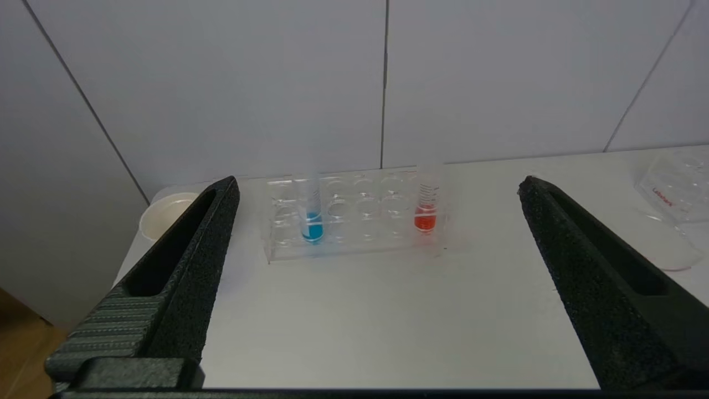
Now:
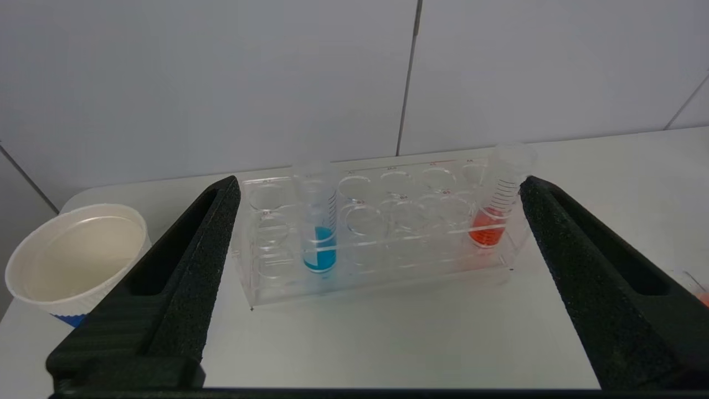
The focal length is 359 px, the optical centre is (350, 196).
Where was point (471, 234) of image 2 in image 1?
[414, 221]
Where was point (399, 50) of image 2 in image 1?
[373, 95]
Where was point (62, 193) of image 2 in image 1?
[153, 188]
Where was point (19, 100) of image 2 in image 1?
[136, 128]
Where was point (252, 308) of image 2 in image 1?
[269, 262]
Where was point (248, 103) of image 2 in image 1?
[273, 130]
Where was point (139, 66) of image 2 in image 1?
[206, 107]
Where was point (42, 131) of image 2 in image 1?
[146, 146]
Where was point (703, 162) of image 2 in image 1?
[623, 177]
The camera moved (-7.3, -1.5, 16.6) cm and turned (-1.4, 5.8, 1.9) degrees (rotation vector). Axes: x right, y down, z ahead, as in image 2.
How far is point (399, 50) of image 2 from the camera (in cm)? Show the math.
Match in image 1: (373, 95)
Lens distortion: small
With the camera's turn undone = (373, 95) rotated by (1.4, -5.8, -1.9) degrees = (333, 85)
Shift in x = 333 - 399 = -66 px
Pixels from centre = 333 - 350 = -17 px
Depth = (focal length * move right - pixels from centre * move ahead) / shift = (359 * (-7.3) - (-17) * 16.6) / (-66) = (-2620.7 - (-282.2)) / (-66) = -2338.5 / (-66) = 35.4 cm
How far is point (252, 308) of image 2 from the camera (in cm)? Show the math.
Match in image 1: (269, 262)
Lens distortion: small
With the camera's turn undone = (269, 262) rotated by (1.4, -5.8, -1.9) degrees = (232, 258)
Shift in y = 258 - 308 = -50 px
Pixels from centre = 258 - 196 = 62 px
Depth = (focal length * move down - pixels from centre * move ahead) / shift = (359 * (-1.5) - 62 * 16.6) / (-50) = (-538.5 - 1029.2) / (-50) = -1567.7 / (-50) = 31.4 cm
